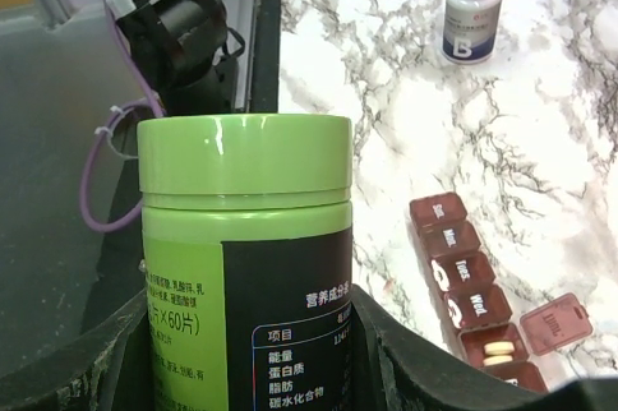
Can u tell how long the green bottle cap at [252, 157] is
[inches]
1.7 inches

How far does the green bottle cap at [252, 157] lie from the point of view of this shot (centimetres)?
9.4 centimetres

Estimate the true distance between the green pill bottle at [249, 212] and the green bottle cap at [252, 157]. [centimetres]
1.0 centimetres

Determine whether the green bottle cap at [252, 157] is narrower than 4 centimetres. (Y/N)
Y

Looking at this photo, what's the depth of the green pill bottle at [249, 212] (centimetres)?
9.5 centimetres

